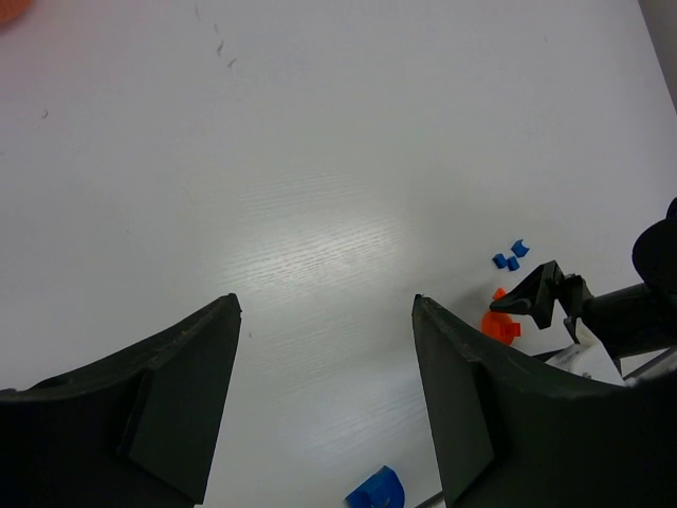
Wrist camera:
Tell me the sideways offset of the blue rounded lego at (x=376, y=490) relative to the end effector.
3.7 cm right
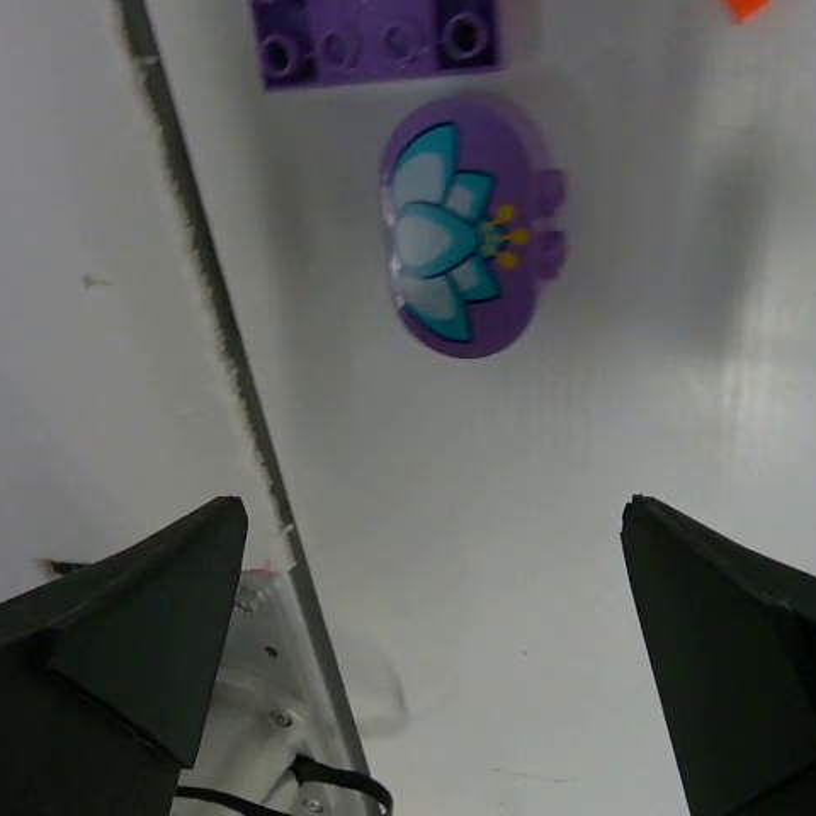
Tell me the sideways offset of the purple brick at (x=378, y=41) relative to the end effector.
1.2 cm left
